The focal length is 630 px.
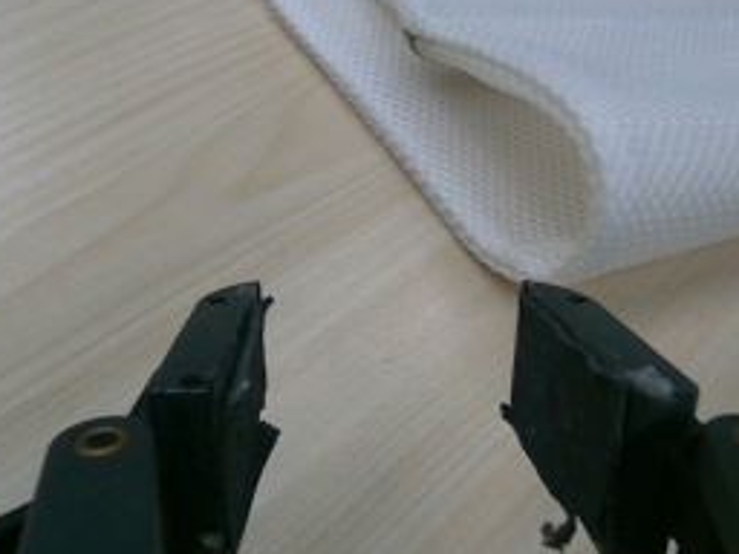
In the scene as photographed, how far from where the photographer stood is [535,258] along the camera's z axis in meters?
0.186

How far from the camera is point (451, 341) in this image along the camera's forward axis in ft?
0.564

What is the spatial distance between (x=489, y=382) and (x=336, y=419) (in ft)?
0.139

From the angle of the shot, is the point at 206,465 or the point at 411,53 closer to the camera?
the point at 206,465

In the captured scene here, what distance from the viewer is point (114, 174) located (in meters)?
0.187

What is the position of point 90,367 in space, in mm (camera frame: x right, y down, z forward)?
(-71, 23, 155)

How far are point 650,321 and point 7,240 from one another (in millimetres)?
184

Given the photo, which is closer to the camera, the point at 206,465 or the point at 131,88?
the point at 206,465

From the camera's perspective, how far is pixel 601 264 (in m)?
0.183

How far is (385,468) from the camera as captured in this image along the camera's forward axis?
0.150 meters

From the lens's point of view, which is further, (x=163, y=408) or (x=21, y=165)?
(x=21, y=165)

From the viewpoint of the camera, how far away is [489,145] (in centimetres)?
21.3

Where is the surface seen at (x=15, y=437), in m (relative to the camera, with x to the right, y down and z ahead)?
(-0.084, 0.038, 0.142)

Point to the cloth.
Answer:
(653, 99)

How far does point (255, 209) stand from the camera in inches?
7.39

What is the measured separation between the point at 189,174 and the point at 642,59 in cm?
17.4

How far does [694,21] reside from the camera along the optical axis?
0.268m

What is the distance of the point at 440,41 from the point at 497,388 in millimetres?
121
